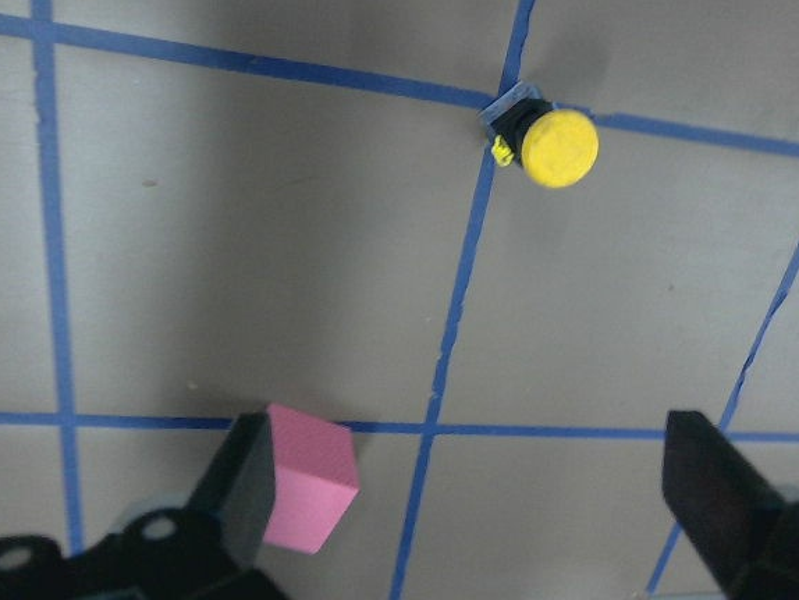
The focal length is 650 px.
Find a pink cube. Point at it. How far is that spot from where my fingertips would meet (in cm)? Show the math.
Where the fingertips would meet: pixel (467, 421), depth: about 15.9 cm
Pink cube: pixel (318, 482), depth: about 39.5 cm
Ahead = object depth - fingertip depth = 39.5 - 15.9 = 23.6 cm
Right of the fingertips: about -7.4 cm
Down from the fingertips: about 9.4 cm
Straight-line distance = sqrt(ahead^2 + right^2 + down^2) = sqrt(23.6^2 + (-7.4)^2 + 9.4^2) = 26.5 cm
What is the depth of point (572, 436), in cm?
49.8
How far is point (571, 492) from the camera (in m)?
0.524
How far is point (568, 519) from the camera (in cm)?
53.8
